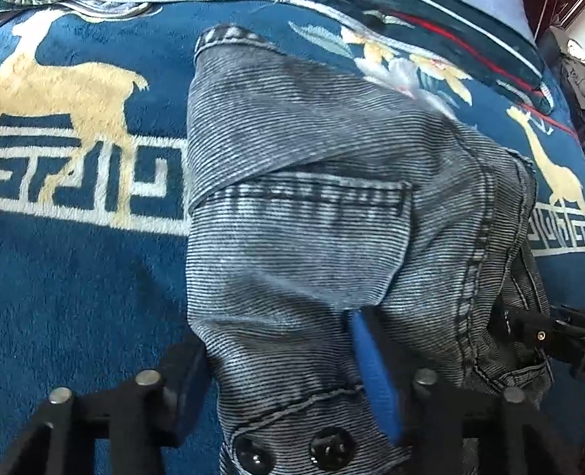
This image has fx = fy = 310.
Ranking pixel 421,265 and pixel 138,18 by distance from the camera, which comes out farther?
Pixel 138,18
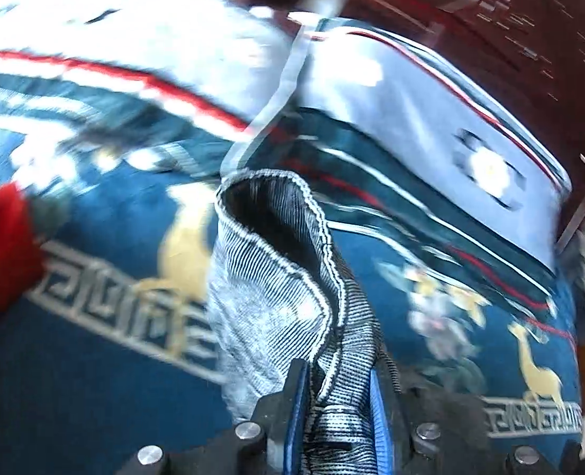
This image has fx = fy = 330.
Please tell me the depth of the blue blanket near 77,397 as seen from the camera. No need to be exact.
20 cm
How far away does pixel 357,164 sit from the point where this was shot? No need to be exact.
45 cm
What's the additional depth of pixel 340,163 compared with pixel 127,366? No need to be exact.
21 cm
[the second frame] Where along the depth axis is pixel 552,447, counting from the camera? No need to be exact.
35 cm
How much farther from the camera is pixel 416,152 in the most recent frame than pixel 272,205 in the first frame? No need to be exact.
38 cm
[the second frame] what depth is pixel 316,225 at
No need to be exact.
14 cm
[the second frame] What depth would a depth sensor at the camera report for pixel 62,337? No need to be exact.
22 cm
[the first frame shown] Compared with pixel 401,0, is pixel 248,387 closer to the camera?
Yes
